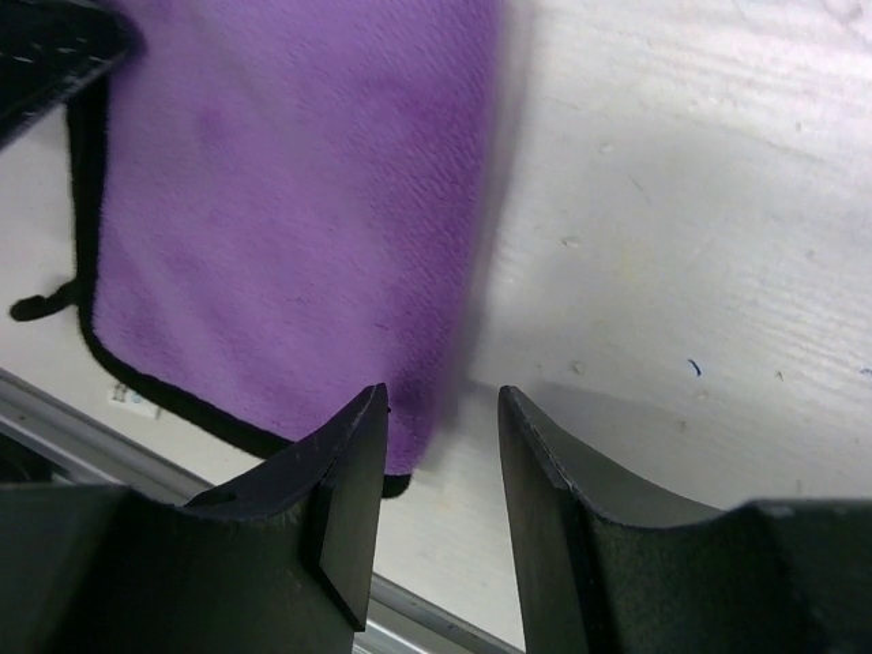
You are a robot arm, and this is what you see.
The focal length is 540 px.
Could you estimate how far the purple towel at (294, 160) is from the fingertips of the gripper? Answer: Around 7.7 cm
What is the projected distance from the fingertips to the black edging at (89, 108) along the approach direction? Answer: Around 8.2 cm
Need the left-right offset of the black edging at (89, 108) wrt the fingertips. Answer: Left: 11.3 cm
